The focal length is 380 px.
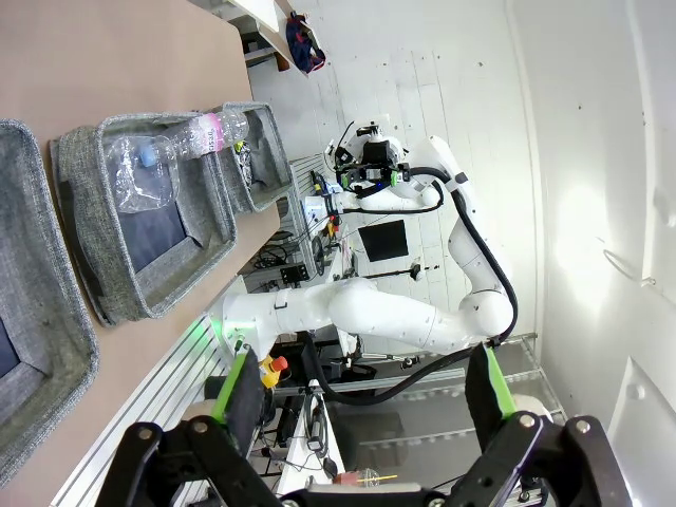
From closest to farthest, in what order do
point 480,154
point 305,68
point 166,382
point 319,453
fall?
point 166,382 → point 319,453 → point 305,68 → point 480,154

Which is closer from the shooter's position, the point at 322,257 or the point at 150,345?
the point at 150,345

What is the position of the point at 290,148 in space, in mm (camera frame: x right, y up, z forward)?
(-458, 977, 3308)

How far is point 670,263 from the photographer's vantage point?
58.69 inches

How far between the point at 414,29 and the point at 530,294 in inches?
108.75

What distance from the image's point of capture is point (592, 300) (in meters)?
2.48

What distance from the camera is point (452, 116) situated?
3.09m

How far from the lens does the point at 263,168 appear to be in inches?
36.53

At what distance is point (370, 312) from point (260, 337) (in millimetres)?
297

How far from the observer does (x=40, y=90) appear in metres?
0.29

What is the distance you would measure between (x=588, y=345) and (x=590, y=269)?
25.59 inches

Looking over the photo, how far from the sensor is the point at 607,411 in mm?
2272

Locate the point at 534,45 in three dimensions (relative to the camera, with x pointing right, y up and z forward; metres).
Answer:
(1.550, 1.708, 2.485)

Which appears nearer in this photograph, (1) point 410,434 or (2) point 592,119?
(2) point 592,119

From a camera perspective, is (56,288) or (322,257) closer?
(56,288)

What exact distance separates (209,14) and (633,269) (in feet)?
8.00

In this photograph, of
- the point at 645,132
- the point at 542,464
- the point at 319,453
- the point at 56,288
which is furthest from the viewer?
the point at 645,132

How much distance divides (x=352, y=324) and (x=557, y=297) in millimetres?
3041

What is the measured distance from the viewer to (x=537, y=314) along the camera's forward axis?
3.63 meters

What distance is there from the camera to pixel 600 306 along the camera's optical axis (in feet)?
7.70

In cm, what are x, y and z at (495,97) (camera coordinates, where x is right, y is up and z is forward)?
(134.7, 140.9, 299.0)

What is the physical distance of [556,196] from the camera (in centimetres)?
285.9

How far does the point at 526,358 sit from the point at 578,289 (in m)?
1.15
